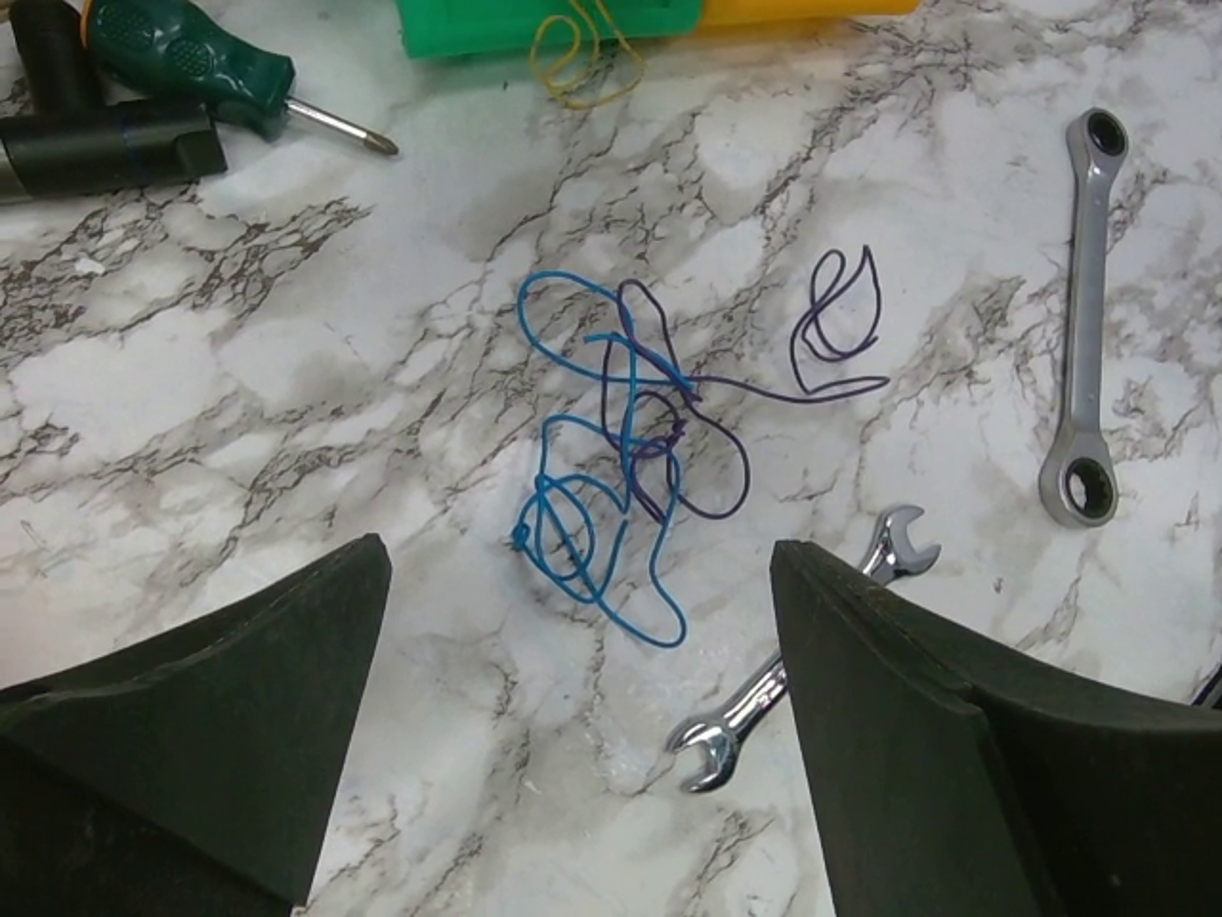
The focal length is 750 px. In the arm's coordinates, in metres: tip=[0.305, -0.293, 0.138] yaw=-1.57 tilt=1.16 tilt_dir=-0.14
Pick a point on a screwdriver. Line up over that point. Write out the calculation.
Screwdriver: pixel (191, 67)
Where the gripper would land: (494, 606)
Gap right in the image: about -0.109 m
Gap up in the image: about 0.165 m
Image right, in the arm's axes = (cos(yaw), sin(yaw)) = (cos(-1.57), sin(-1.57)) = (0.001, -1.000)
Image up, in the arm's axes = (-sin(yaw), cos(yaw)) = (1.000, 0.001)
Move = gap right * image right + gap up * image up = -0.109 * (0.001, -1.000) + 0.165 * (1.000, 0.001) = (0.165, 0.109) m
Goal = tip + move = (0.305, -0.293) + (0.165, 0.109) = (0.470, -0.184) m
Distance to move = sqrt(0.165^2 + 0.109^2) = 0.198 m
Lined up already (within 0.02 m)? 0.198 >= 0.02, so no
